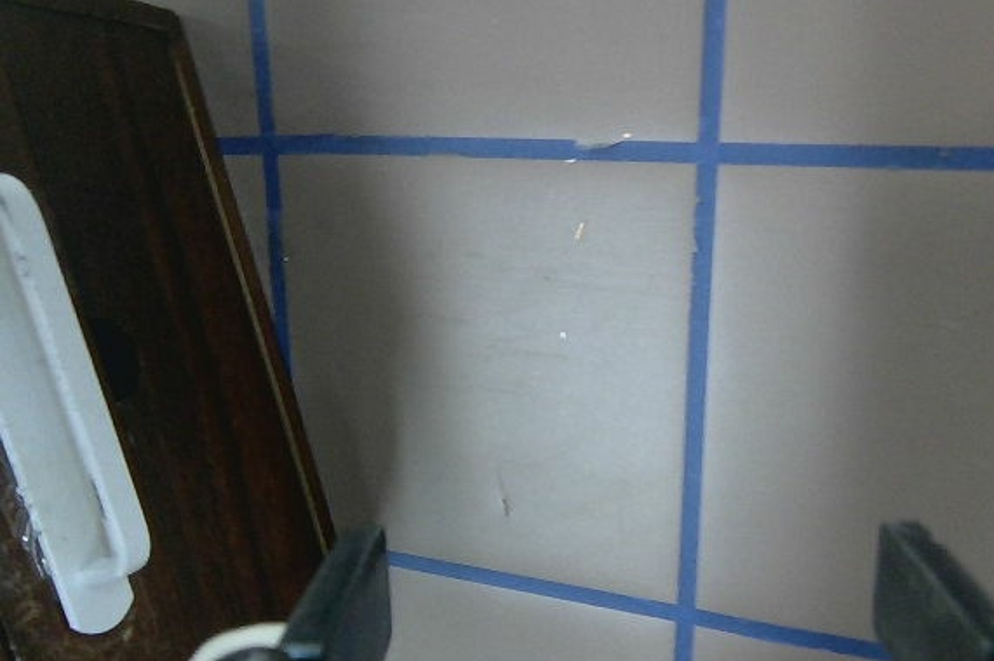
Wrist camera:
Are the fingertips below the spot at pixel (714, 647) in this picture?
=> no
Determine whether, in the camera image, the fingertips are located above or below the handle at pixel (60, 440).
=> below
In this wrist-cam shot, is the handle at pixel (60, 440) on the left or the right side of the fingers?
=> left
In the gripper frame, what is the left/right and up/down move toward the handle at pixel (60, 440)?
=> 8.4in to the left; 1.3in down
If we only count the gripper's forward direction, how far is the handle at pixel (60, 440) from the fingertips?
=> 5.9in
